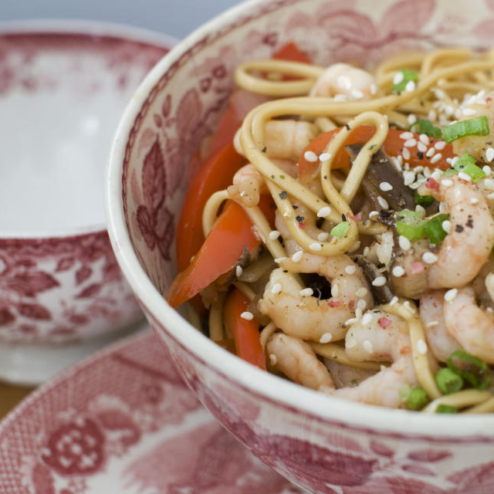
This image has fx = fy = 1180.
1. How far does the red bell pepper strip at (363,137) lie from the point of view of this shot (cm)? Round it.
33 cm or so.
